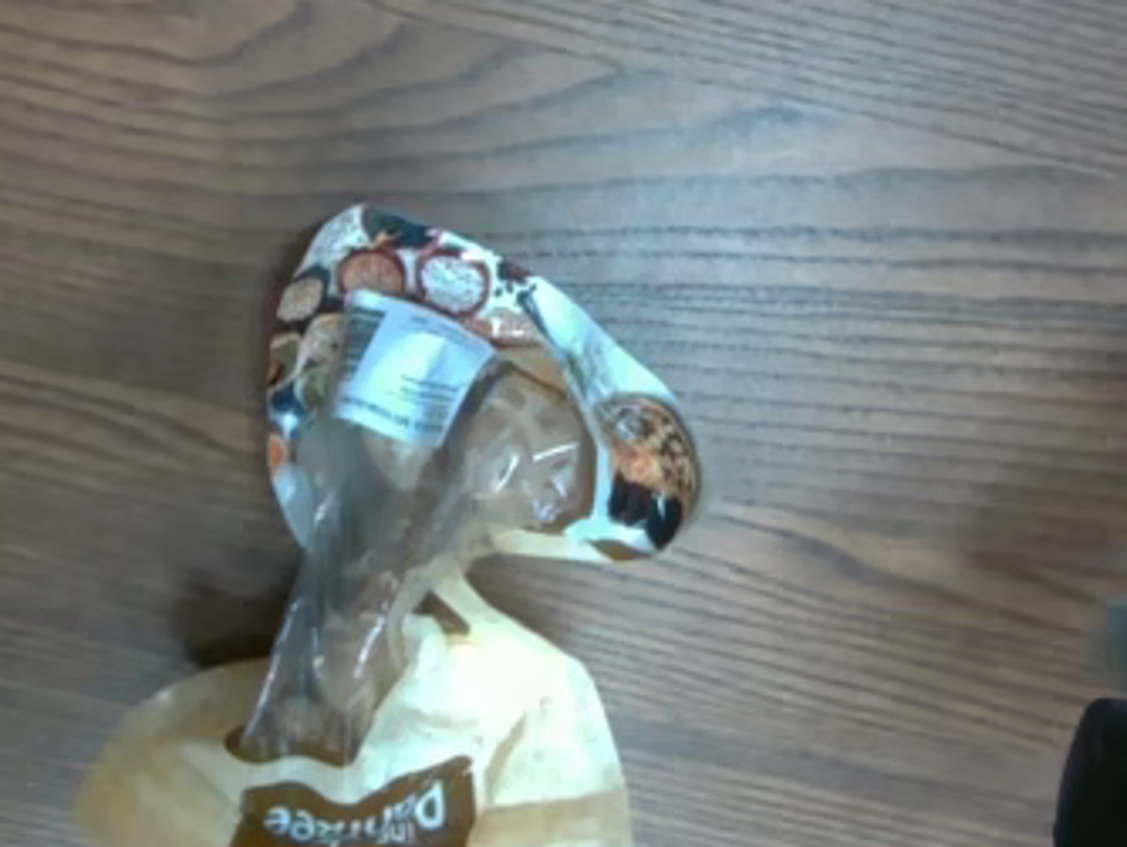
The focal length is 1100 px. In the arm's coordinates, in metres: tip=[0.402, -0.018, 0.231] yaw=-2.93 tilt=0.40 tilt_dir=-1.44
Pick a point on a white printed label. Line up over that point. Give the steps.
White printed label: at (416, 356)
Where the gripper would land: (436, 463)
Offset right in the image ≈ -0.006 m
Offset up in the image ≈ 0.027 m
Image right, in the arm's axes = (cos(yaw), sin(yaw)) = (cos(-2.93), sin(-2.93)) = (-0.978, -0.210)
Image up, in the arm's axes = (-sin(yaw), cos(yaw)) = (0.210, -0.978)
Move = offset right × image right + offset up × image up = -0.006 × (-0.978, -0.210) + 0.027 × (0.210, -0.978) = (0.012, -0.025) m
New position = tip + move = (0.402, -0.018) + (0.012, -0.025) = (0.414, -0.043) m
Length of the move = √(0.012² + (-0.025)²) = 0.028 m
Lined up to begin with (within 0.02 m)? 0.028 ≥ 0.02, so no
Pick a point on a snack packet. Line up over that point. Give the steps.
Snack packet: at (349, 798)
Where the gripper would land: (436, 463)
Offset right in the image ≈ -0.023 m
Offset up in the image ≈ -0.089 m
Image right, in the arm's axes = (cos(yaw), sin(yaw)) = (cos(-2.93), sin(-2.93)) = (-0.978, -0.210)
Image up, in the arm's axes = (-sin(yaw), cos(yaw)) = (0.210, -0.978)
Move = offset right × image right + offset up × image up = -0.023 × (-0.978, -0.210) + (-0.089) × (0.210, -0.978) = (0.004, 0.092) m
New position = tip + move = (0.402, -0.018) + (0.004, 0.092) = (0.406, 0.074) m
Length of the move = √(0.004² + 0.092²) = 0.092 m
Lined up to begin with (within 0.02 m)? 0.092 ≥ 0.02, so no
